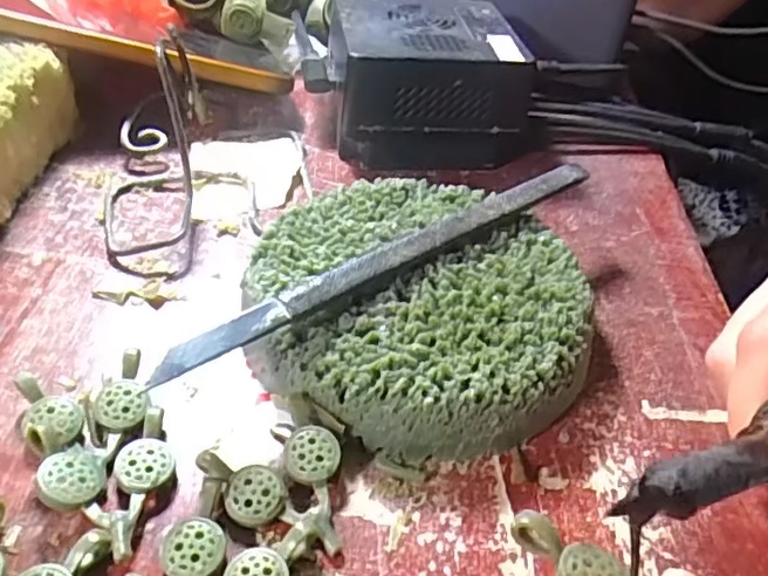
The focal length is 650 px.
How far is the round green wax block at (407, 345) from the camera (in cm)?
19.9
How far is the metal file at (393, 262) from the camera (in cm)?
19.2
